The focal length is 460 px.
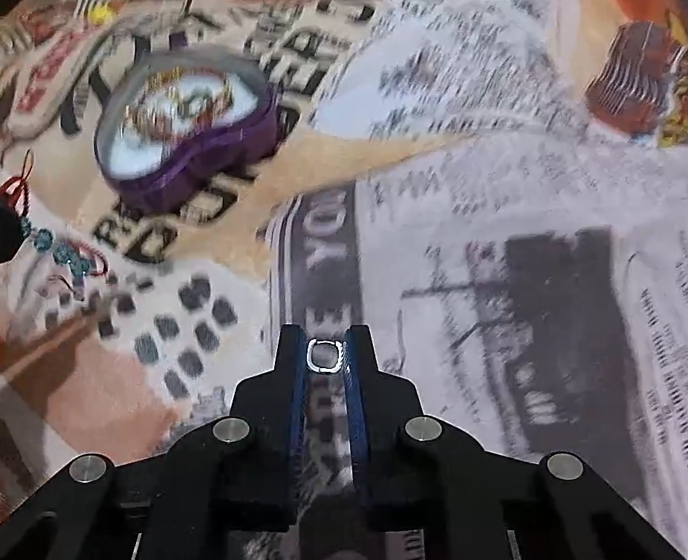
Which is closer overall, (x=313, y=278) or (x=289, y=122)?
(x=313, y=278)

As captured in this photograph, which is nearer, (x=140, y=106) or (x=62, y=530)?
(x=62, y=530)

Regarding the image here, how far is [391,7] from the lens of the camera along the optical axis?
11.17 inches

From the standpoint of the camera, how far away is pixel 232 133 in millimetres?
217

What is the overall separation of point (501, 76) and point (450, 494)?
0.746ft

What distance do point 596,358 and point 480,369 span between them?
52 mm

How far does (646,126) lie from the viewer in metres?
0.23

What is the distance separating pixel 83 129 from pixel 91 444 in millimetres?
217

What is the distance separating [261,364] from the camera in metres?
0.15

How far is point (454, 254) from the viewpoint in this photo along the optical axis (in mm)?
167

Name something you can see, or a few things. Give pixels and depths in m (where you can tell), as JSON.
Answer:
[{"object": "small silver ring", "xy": [324, 358]}, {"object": "newsprint-patterned cloth", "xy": [554, 220], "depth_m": 0.175}]

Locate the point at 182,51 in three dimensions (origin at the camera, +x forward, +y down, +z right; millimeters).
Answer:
(242, -138, -98)

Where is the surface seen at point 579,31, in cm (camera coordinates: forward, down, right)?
(29.1, -18.9, 19.2)

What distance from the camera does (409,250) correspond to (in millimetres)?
165

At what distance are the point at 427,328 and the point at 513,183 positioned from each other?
7.2cm

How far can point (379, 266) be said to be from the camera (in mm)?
162

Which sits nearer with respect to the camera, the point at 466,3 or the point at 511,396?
the point at 511,396

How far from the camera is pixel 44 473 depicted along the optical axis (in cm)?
12.2
